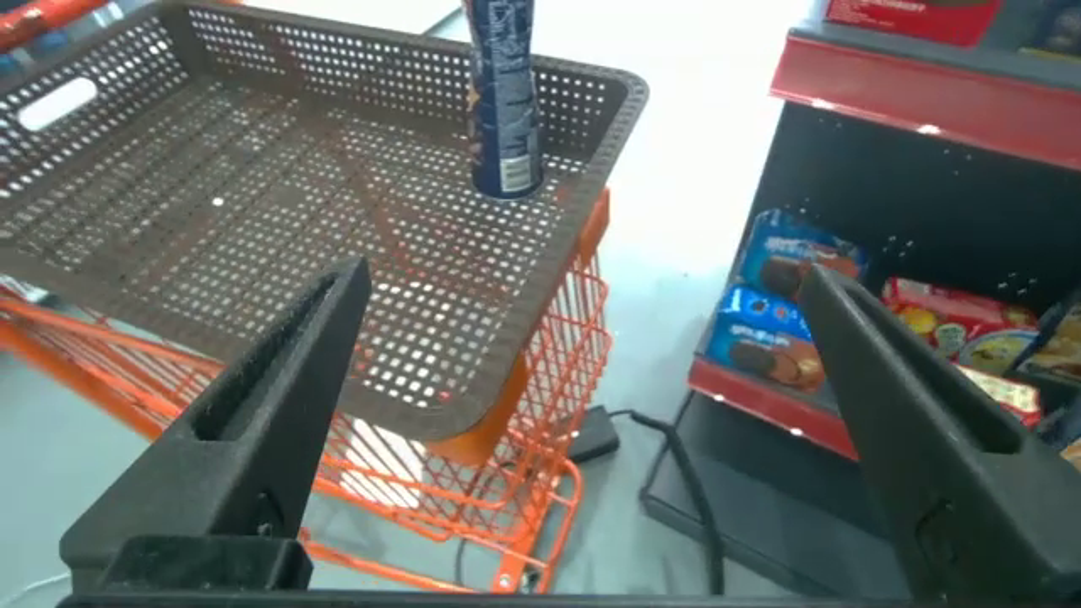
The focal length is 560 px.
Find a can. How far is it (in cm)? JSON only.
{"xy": [504, 112], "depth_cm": 42.6}
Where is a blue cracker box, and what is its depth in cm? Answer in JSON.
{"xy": [760, 340], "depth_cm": 68.1}
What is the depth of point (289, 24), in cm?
54.7
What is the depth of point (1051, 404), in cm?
59.5
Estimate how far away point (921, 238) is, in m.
0.668
